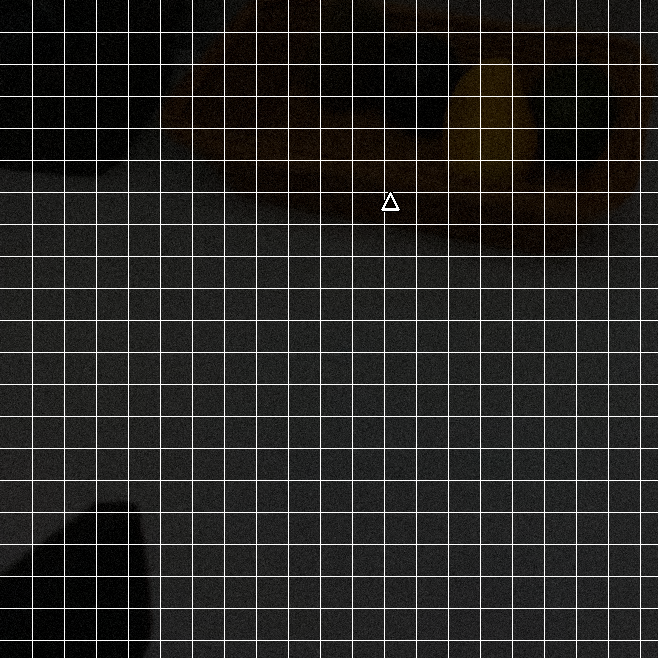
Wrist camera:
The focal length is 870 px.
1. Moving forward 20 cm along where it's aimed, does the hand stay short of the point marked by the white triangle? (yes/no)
Yes.
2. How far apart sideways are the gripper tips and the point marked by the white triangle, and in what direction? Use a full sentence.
The side offset from the fingertips to the point marked by the white triangle works out to 1.0 cm left.
